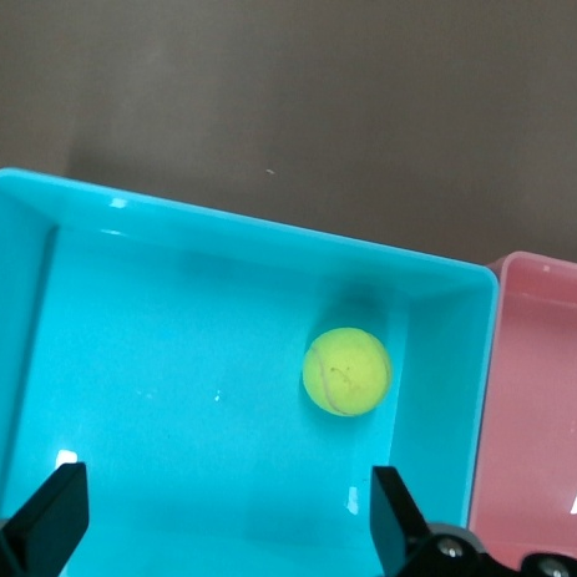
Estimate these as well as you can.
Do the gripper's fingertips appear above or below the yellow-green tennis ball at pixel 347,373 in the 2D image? Below.
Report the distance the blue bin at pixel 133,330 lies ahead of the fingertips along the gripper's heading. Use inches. 8.2 in.
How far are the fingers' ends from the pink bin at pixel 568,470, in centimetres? 40.1 cm.
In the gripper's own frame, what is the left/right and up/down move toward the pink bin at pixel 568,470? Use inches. Right by 11.3 in / down by 4.8 in.
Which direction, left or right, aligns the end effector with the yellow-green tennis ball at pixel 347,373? Right.
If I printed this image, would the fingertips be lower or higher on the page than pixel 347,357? Lower.
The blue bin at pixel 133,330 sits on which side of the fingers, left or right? Left.
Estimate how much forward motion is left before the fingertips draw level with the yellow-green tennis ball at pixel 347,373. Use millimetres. 174 mm.
